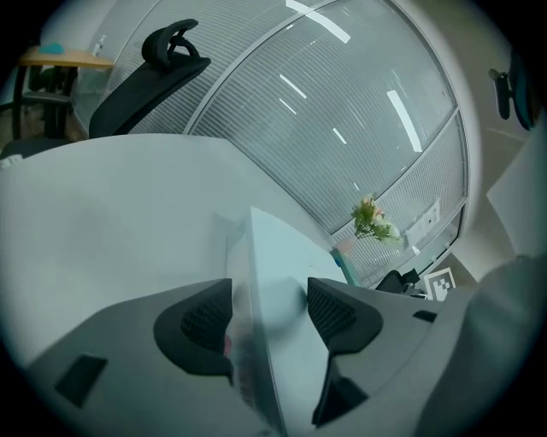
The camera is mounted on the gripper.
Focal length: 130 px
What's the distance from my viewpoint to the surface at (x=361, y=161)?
About 65.1 cm.
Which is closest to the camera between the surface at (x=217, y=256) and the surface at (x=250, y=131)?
The surface at (x=217, y=256).
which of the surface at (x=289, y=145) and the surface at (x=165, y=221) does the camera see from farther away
The surface at (x=289, y=145).
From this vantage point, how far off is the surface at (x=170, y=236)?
About 12.4 cm.
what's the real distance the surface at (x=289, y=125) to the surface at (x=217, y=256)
About 69.1 cm.
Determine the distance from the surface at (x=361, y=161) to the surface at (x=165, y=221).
About 90.0 cm.
